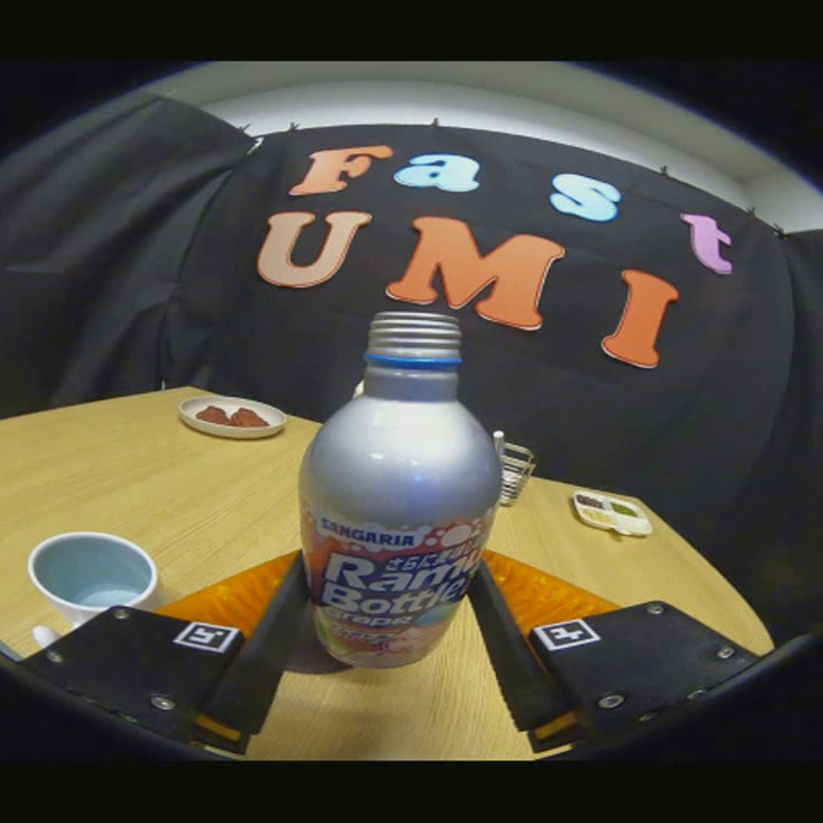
What's the minimum gripper opening that fits around the bottle at (x=400, y=502)?
=> 6.1 centimeters
closer one? the orange coaster at (x=552, y=593) / the table at (x=117, y=469)
=> The orange coaster
